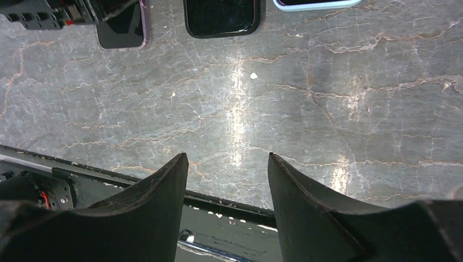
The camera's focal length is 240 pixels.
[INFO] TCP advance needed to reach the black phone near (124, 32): 0.175 m
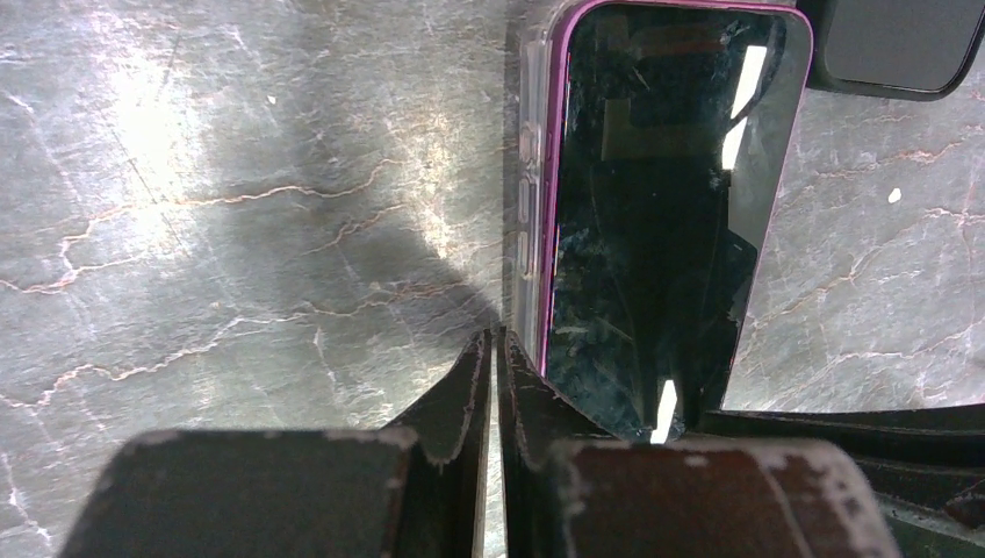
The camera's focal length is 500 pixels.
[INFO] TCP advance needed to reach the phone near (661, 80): 0.036 m
